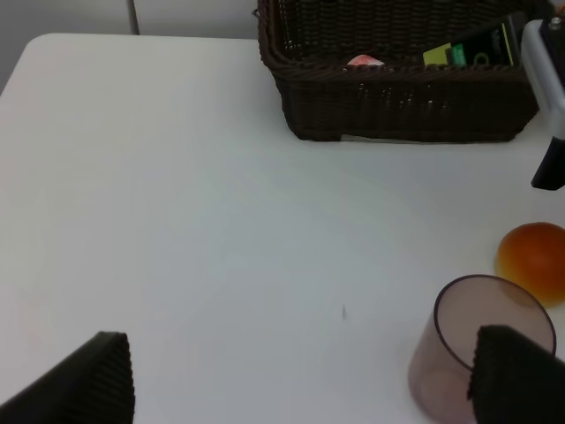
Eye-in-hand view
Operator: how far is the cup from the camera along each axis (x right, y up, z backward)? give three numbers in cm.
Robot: [11.5, -5.5, -33.7]
